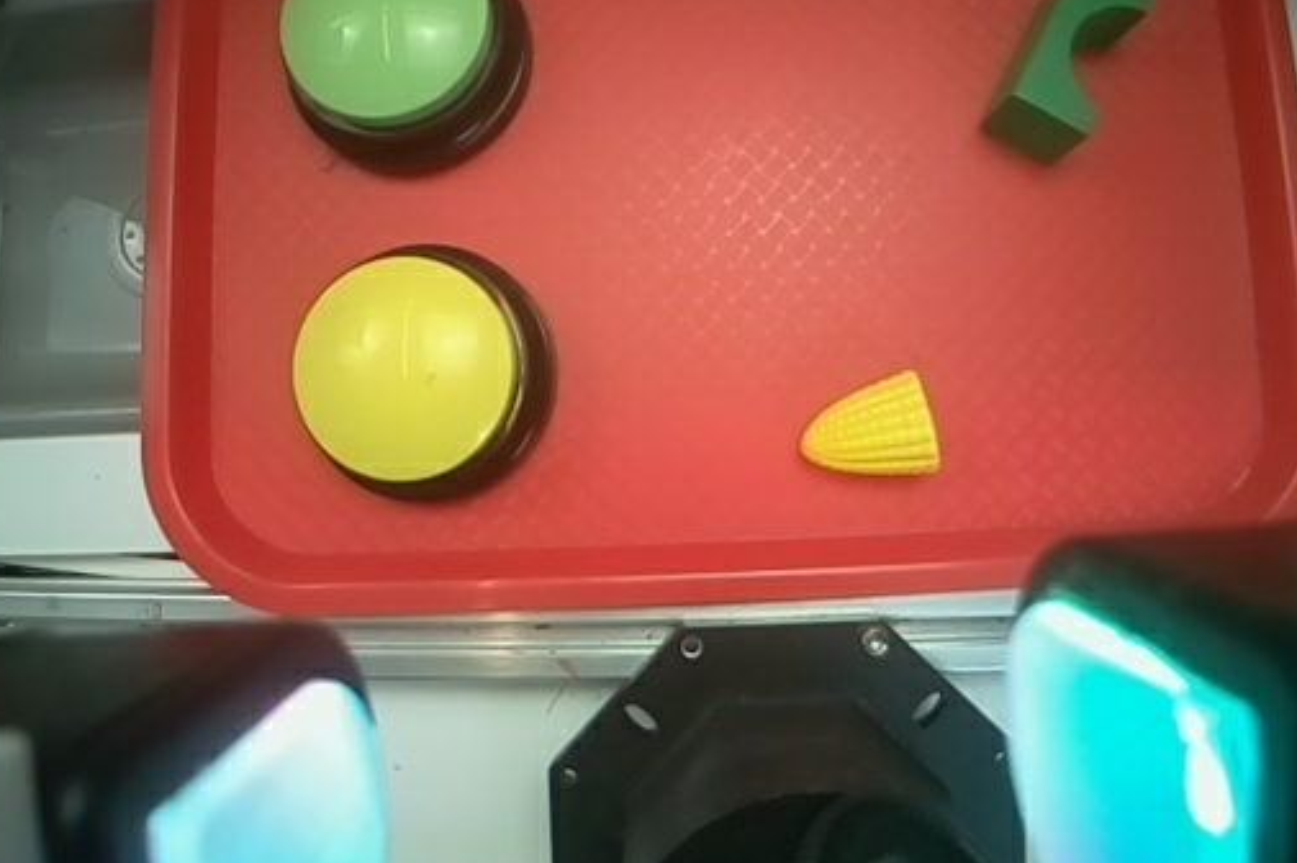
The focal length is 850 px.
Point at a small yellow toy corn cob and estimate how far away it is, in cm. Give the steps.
Pixel: (871, 427)
Endpoints: (803, 451), (933, 419)
Size in pixels = √((933 − 803)² + (451 − 419)²) = 134 px
Real size ≈ 4.5 cm
Depth = focal length × real size ÷ size in pixels = 850 × 4.5 ÷ 134 = 28.5 cm
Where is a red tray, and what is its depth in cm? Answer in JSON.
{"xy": [694, 553], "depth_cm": 29.0}
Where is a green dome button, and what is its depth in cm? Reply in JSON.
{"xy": [394, 32], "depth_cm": 27.3}
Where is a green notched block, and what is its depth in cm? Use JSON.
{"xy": [1059, 60], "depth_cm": 28.0}
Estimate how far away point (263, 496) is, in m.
0.29
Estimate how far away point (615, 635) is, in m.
0.29
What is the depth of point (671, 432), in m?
0.30
